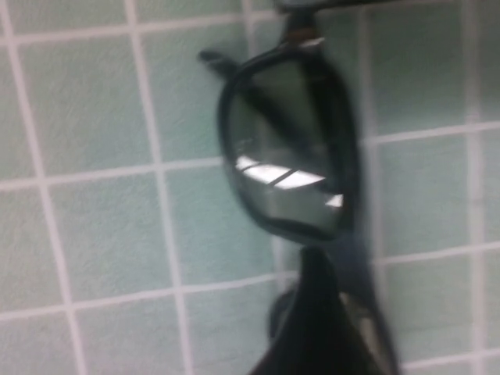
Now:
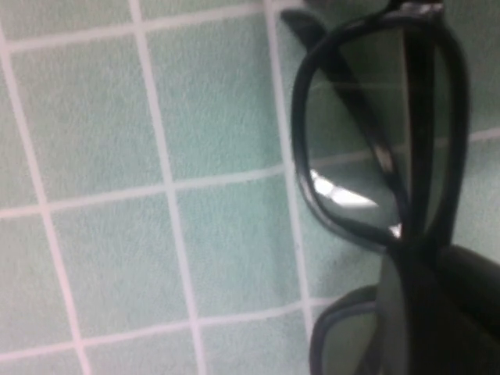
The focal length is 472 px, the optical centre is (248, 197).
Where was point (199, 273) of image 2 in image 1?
[182, 245]
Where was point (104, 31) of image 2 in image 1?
[103, 27]
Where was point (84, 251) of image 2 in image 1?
[79, 223]
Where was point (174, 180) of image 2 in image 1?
[163, 161]
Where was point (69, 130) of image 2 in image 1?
[69, 114]
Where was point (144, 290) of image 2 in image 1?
[132, 259]
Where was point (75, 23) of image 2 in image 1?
[77, 18]
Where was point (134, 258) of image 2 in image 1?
[124, 231]
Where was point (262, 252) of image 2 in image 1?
[238, 228]
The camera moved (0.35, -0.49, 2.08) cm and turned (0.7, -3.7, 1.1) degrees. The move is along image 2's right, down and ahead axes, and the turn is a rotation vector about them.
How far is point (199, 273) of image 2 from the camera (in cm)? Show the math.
In image 1: (182, 245)
Lens distortion: small
With the camera's turn undone = (182, 245) rotated by (-0.7, 3.7, -1.1) degrees = (214, 251)
Disparity in y = 251 − 273 = -22 px
Pixels from centre = 251 − 197 = 54 px
Depth = (focal length × move down − pixels from centre × move ahead) ÷ disparity = (472 × (-0.49) − 54 × 2.08) ÷ (-22) = (-231.28 − 112.32) ÷ (-22) = -343.6 ÷ (-22) = 15.6 cm
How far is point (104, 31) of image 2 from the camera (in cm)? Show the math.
In image 1: (103, 27)
Lens distortion: small
With the camera's turn undone = (103, 27) rotated by (-0.7, 3.7, -1.1) degrees = (133, 39)
Disparity in x = 133 − 104 = 29 px
Pixels from centre = 133 − 248 = -115 px
Depth = (focal length × move right − pixels from centre × move ahead) ÷ disparity = (472 × 0.35 − (-115) × 2.08) ÷ 29 = (165.2 − (-239.2)) ÷ 29 = 404.4 ÷ 29 = 13.9 cm
